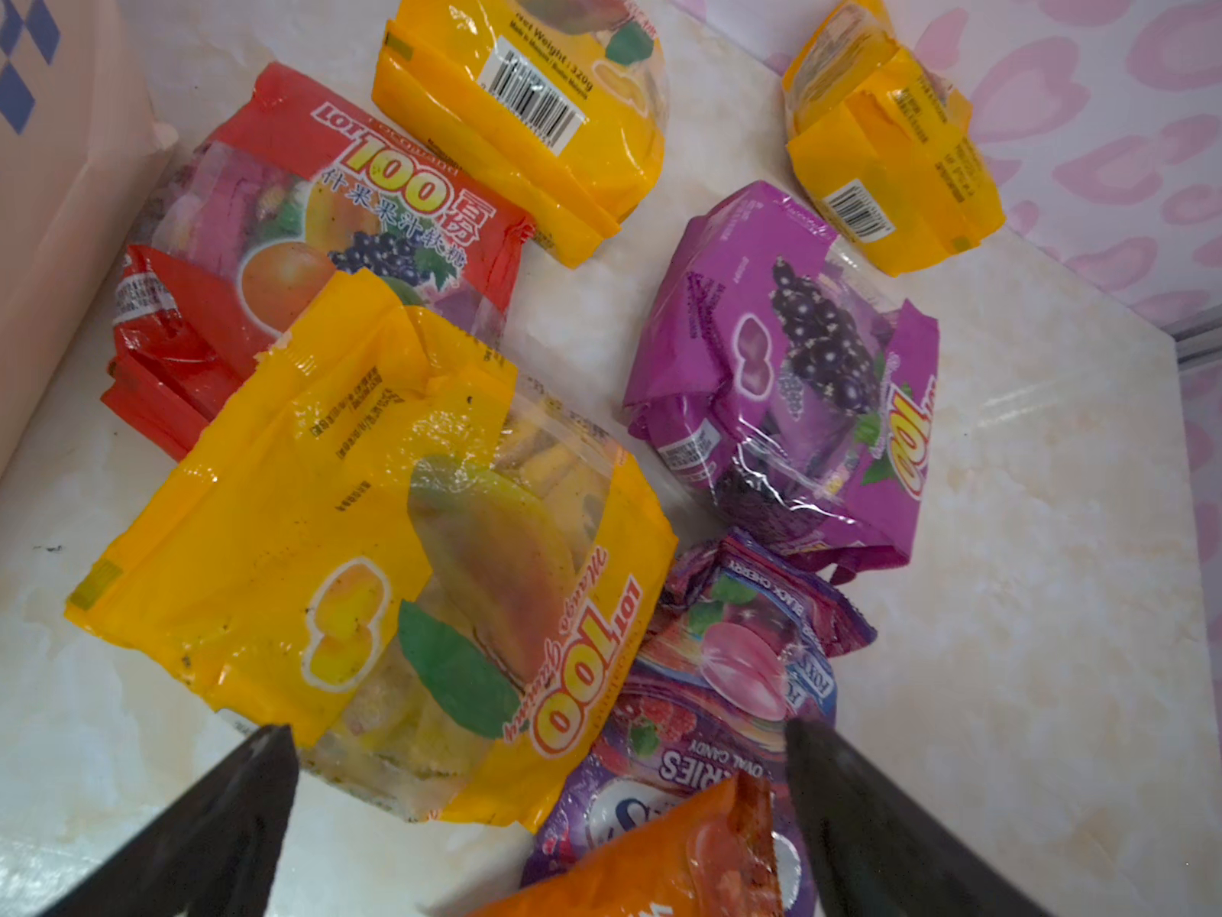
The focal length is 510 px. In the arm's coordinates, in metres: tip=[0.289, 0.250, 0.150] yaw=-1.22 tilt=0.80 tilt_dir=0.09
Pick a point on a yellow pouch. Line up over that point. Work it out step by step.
Yellow pouch: pixel (393, 562)
Spot straight below the gripper: (474, 703)
Gap right in the image ≈ -0.027 m
Gap up in the image ≈ 0.039 m
Image right, in the arm's axes = (cos(yaw), sin(yaw)) = (cos(-1.22), sin(-1.22)) = (0.344, -0.939)
Image up, in the arm's axes = (-sin(yaw), cos(yaw)) = (0.939, 0.344)
Move = gap right × image right + gap up × image up = -0.027 × (0.344, -0.939) + 0.039 × (0.939, 0.344) = (0.027, 0.039) m
Target = tip + move = (0.289, 0.250) + (0.027, 0.039) = (0.316, 0.289) m
Distance to move = √(0.027² + 0.039²) = 0.047 m
Lined up already (within 0.02 m)? 0.047 ≥ 0.02, so no
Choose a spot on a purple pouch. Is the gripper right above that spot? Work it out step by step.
Purple pouch: pixel (780, 390)
Spot straight below the gripper: (474, 703)
Gap right in the image ≈ 0.138 m
Gap up in the image ≈ 0.119 m
Image right, in the arm's axes = (cos(yaw), sin(yaw)) = (cos(-1.22), sin(-1.22)) = (0.344, -0.939)
Image up, in the arm's axes = (-sin(yaw), cos(yaw)) = (0.939, 0.344)
Move = gap right × image right + gap up × image up = 0.138 × (0.344, -0.939) + 0.119 × (0.939, 0.344) = (0.159, -0.089) m
Target = tip + move = (0.289, 0.250) + (0.159, -0.089) = (0.448, 0.161) m
Distance to move = √(0.159² + (-0.089)²) = 0.182 m
Lined up (within 0.02 m)? 0.182 ≥ 0.02, so no
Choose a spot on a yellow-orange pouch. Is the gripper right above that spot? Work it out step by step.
Yellow-orange pouch: pixel (892, 173)
Spot straight below the gripper: (474, 703)
Gap right in the image ≈ 0.248 m
Gap up in the image ≈ 0.268 m
Image right, in the arm's axes = (cos(yaw), sin(yaw)) = (cos(-1.22), sin(-1.22)) = (0.344, -0.939)
Image up, in the arm's axes = (-sin(yaw), cos(yaw)) = (0.939, 0.344)
Move = gap right × image right + gap up × image up = 0.248 × (0.344, -0.939) + 0.268 × (0.939, 0.344) = (0.337, -0.141) m
Target = tip + move = (0.289, 0.250) + (0.337, -0.141) = (0.626, 0.109) m
Distance to move = √(0.337² + (-0.141)²) = 0.365 m
Lined up (within 0.02 m)? 0.365 ≥ 0.02, so no
